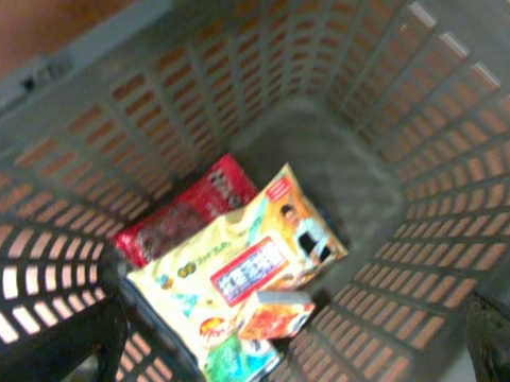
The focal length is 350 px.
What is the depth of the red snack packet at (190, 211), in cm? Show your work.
Physical span ≈ 16.3 cm
Opposite edges: (128, 257), (244, 173)
Span in the image = √((244 - 128)² + (257 - 173)²) = 143 px
Distance = focal length × physical span / span in the image = 350 × 16.3 / 143 = 39.9 cm
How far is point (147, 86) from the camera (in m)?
0.25
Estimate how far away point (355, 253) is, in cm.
44.3
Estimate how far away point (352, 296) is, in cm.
38.1
